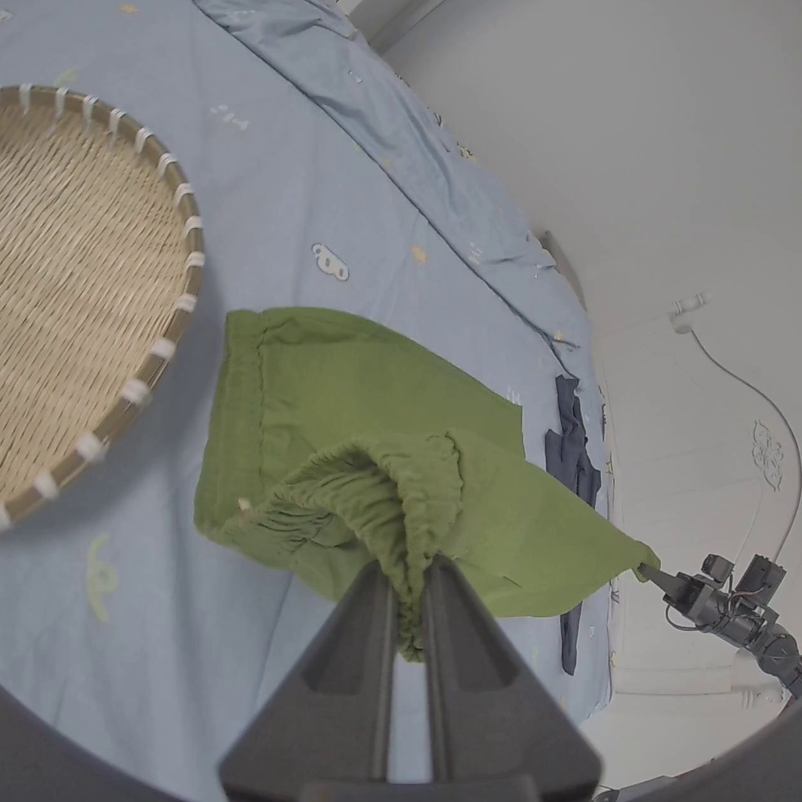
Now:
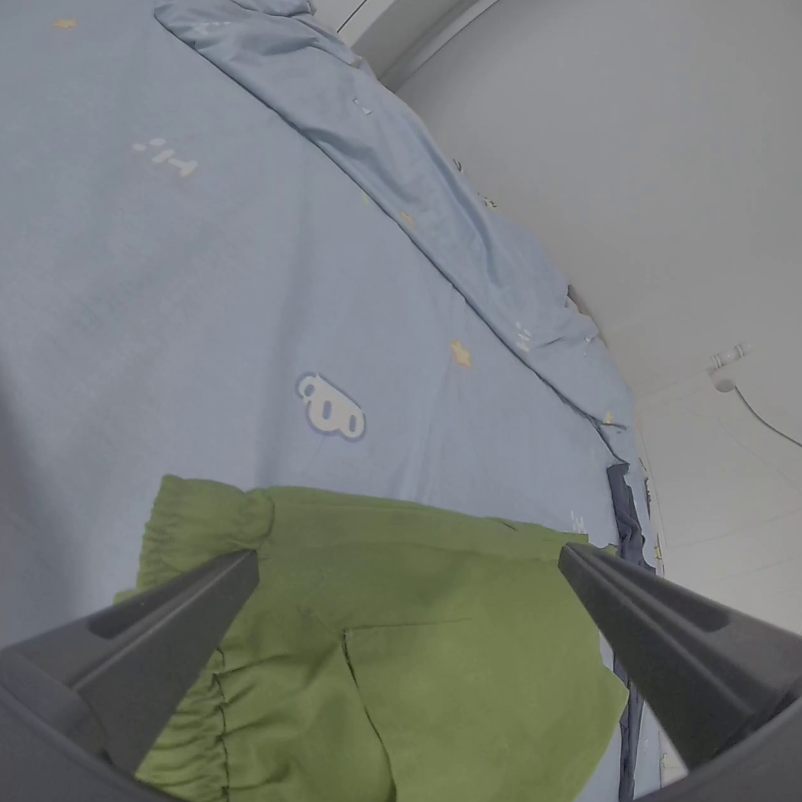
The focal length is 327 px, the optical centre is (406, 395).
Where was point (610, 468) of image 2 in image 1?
[559, 378]
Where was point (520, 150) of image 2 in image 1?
[505, 104]
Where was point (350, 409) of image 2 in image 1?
[340, 265]
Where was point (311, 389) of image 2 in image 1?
[319, 251]
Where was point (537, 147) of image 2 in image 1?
[520, 102]
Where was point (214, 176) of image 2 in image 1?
[260, 131]
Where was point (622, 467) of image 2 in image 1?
[572, 381]
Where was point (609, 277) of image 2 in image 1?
[585, 226]
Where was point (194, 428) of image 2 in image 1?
[261, 255]
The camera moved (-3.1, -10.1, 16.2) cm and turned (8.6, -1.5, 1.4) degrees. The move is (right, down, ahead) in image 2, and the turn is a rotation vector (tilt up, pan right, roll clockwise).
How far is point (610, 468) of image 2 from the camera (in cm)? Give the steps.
Same point in image 1: (559, 378)
Lens distortion: too large to triangulate
Estimated depth: about 66.5 cm
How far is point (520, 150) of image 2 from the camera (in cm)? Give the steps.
Same point in image 1: (505, 104)
Lens distortion: too large to triangulate
Estimated depth: about 106.1 cm
